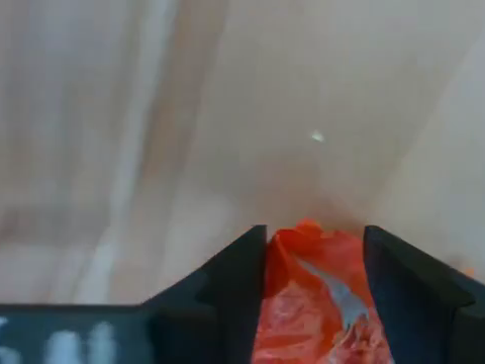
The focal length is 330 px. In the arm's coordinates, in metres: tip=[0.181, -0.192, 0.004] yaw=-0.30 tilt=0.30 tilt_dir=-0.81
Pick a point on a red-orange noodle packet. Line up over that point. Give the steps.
Red-orange noodle packet: pixel (312, 293)
Where the gripper would land: (320, 241)
Offset right in the image ≈ -0.006 m
Offset up in the image ≈ -0.010 m
Image right, in the arm's axes = (cos(yaw), sin(yaw)) = (cos(-0.30), sin(-0.30)) = (0.955, -0.296)
Image up, in the arm's axes = (-sin(yaw), cos(yaw)) = (0.296, 0.955)
Move = offset right × image right + offset up × image up = -0.006 × (0.955, -0.296) + (-0.010) × (0.296, 0.955) = (-0.009, -0.008) m
Target = tip + move = (0.181, -0.192) + (-0.009, -0.008) = (0.172, -0.200) m
Length of the move = √((-0.009)² + (-0.008)²) = 0.012 m
Already lined up (within 0.02 m)? 0.012 < 0.02, so yes
